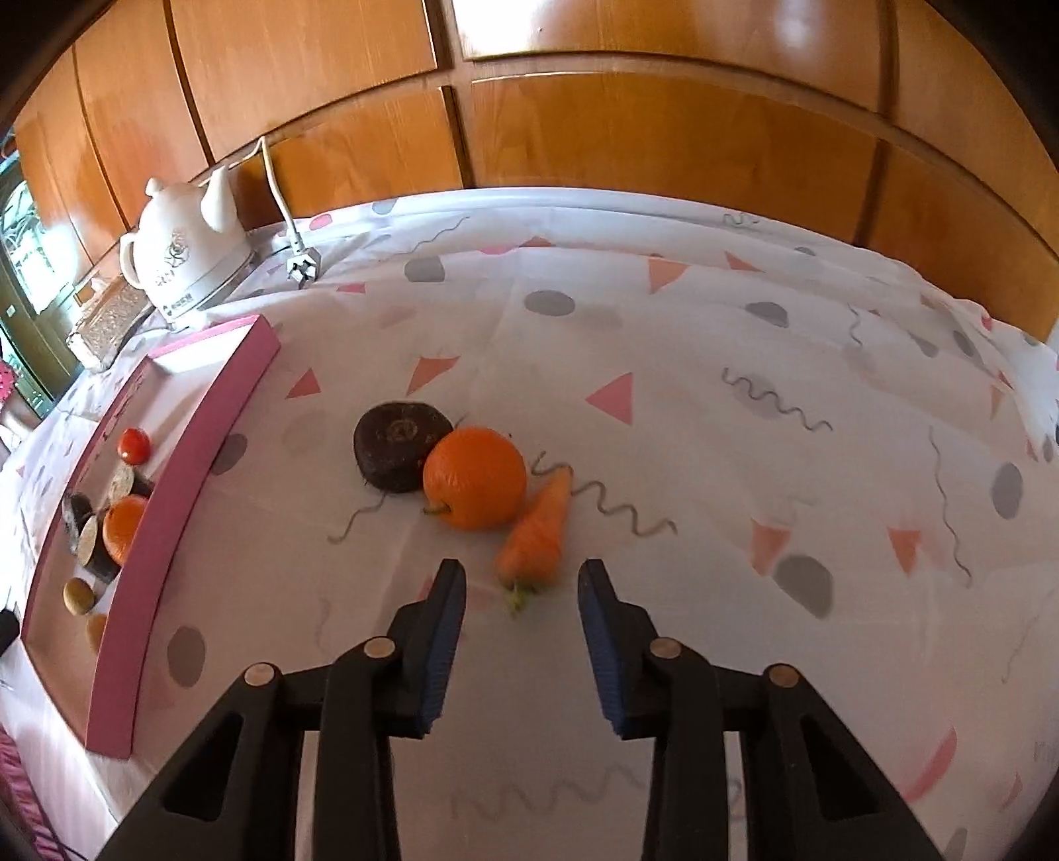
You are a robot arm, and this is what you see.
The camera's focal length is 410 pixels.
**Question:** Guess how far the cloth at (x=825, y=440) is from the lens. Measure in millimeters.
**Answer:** 161 mm from the camera.

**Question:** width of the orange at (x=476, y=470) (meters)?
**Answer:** Around 0.037 m across.

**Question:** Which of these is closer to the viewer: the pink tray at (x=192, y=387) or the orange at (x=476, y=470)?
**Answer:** Should be the orange.

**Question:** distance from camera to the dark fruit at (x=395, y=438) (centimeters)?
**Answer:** Depth: 16.3 cm.

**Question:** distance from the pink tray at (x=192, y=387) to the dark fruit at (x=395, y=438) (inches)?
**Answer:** Around 9.1 in.

